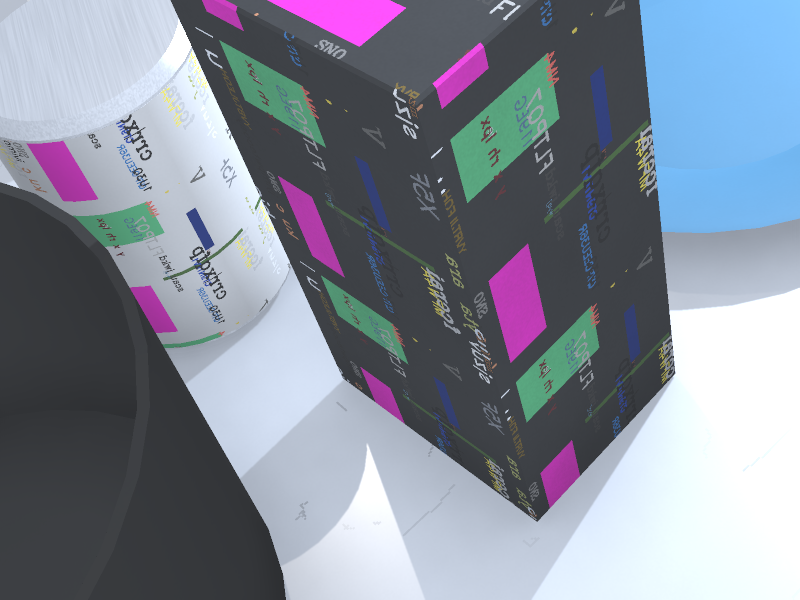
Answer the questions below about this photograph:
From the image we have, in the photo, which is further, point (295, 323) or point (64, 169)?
point (295, 323)

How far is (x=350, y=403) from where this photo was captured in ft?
1.329

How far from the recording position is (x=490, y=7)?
9.79 inches

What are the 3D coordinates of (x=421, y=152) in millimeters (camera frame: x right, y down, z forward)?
(4, -29, 249)

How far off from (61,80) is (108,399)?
108 millimetres

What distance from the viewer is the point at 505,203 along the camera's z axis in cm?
27.4

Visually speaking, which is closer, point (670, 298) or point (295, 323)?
point (670, 298)

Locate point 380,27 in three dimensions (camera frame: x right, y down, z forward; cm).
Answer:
(-0.4, -5.5, 25.2)

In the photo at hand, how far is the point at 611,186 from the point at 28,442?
0.740 ft

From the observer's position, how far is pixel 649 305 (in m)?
0.348

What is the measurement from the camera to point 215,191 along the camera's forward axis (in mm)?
391

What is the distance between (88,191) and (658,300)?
0.170m

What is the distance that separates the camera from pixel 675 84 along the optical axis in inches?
17.96

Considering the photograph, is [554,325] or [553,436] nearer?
[554,325]

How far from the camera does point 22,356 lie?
0.403 metres

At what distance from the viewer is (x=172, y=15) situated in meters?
0.371

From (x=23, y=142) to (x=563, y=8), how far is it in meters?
0.175

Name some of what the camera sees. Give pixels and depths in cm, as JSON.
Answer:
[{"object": "can", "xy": [139, 159], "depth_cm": 36.5}]
